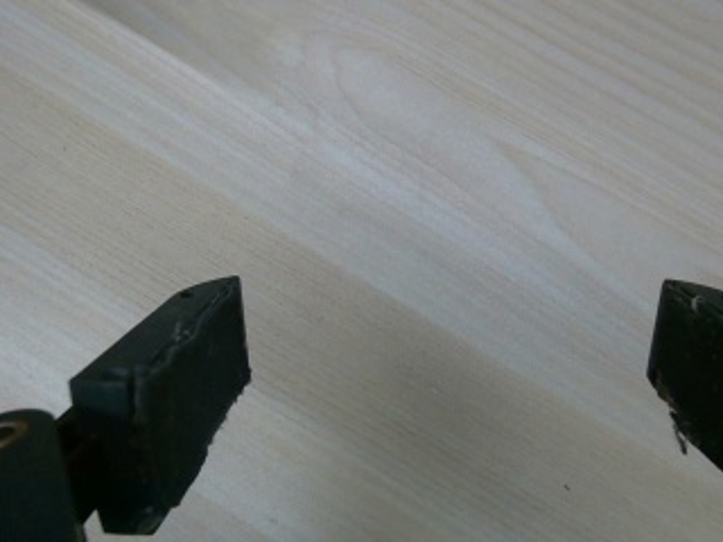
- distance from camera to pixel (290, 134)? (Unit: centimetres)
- About 17.5 cm
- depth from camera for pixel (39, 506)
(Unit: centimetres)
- About 5.4 cm
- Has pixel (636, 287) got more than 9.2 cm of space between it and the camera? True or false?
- True
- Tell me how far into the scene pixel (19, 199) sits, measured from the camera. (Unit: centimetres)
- About 16.8 cm
